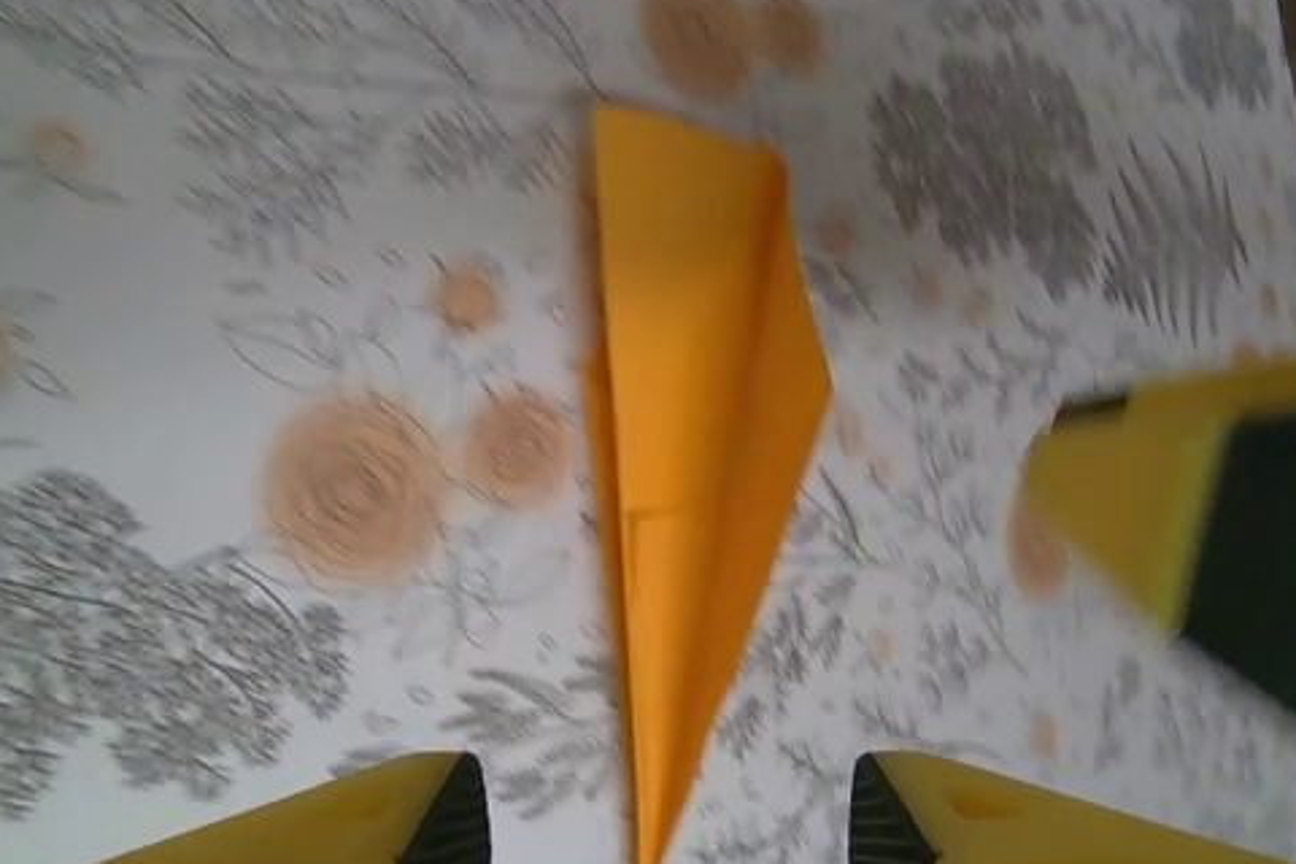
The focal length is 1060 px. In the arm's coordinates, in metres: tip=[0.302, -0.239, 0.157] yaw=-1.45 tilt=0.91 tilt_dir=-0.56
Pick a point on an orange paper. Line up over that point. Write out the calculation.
Orange paper: at (708, 384)
Where the gripper would land: (201, 718)
Gap right in the picture ≈ 0.124 m
Gap up in the picture ≈ 0.083 m
Picture right, in the arm's axes = (cos(yaw), sin(yaw)) = (cos(-1.45), sin(-1.45)) = (0.121, -0.993)
Picture up, in the arm's axes = (-sin(yaw), cos(yaw)) = (0.993, 0.121)
Move = gap right × picture right + gap up × picture up = 0.124 × (0.121, -0.993) + 0.083 × (0.993, 0.121) = (0.097, -0.113) m
Target = tip + move = (0.302, -0.239) + (0.097, -0.113) = (0.399, -0.352) m
Length of the move = √(0.097² + (-0.113)²) = 0.149 m
Lined up before moving (within 0.02 m)? 0.149 ≥ 0.02, so no
